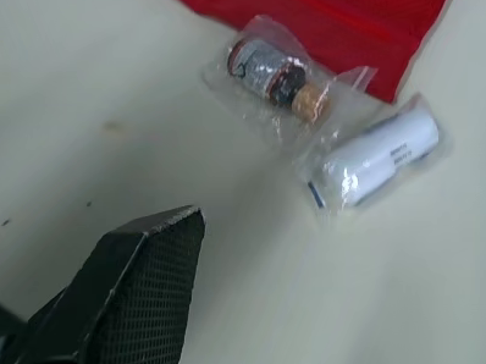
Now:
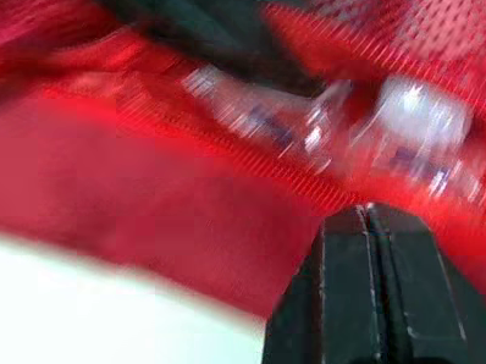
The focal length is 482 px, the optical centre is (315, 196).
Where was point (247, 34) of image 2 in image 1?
out of view
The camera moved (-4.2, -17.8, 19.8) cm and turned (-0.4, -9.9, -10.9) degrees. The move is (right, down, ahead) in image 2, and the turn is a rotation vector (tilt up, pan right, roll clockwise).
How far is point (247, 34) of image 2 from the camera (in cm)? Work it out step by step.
Match in image 1: out of view, so can't triangulate
Depth ≈ 10.4 cm
